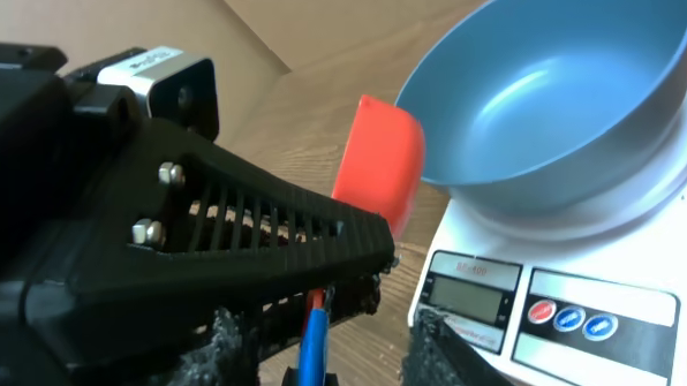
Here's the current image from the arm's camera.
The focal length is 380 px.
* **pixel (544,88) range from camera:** 27.3 cm
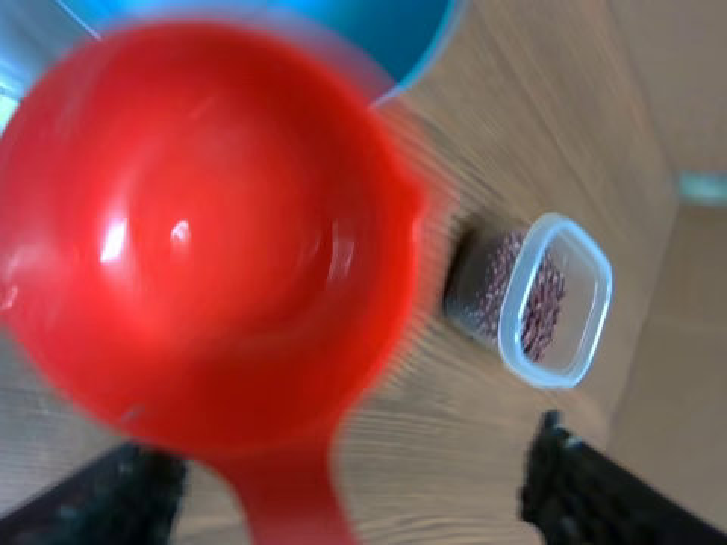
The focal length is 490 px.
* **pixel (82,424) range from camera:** 21.7 cm
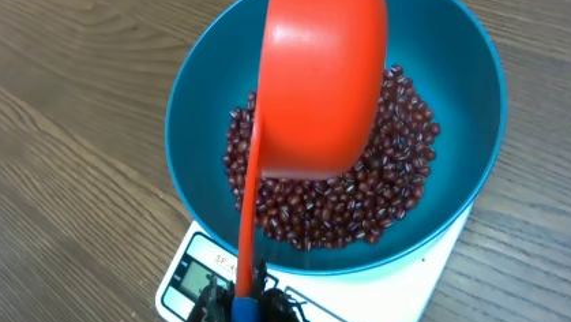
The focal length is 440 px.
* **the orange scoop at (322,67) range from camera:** 10.3 cm
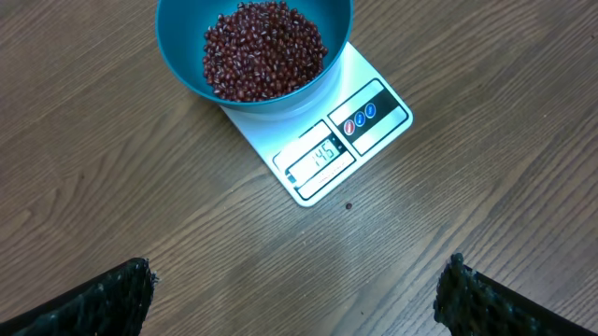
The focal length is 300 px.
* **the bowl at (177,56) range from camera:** 26.9 cm
